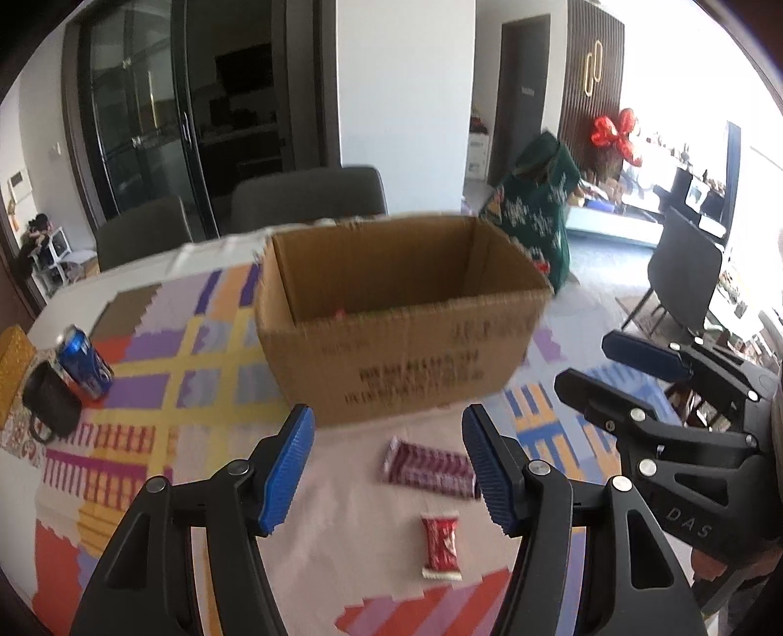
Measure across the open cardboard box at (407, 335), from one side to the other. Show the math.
Physical span ≈ 20.2 cm
Edges: (389, 216), (419, 411)
Span in pixels = sqrt((419 - 389)^2 + (411 - 216)^2) = 197 px
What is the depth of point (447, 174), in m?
1.296
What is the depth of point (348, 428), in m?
0.292
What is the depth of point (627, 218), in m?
1.873
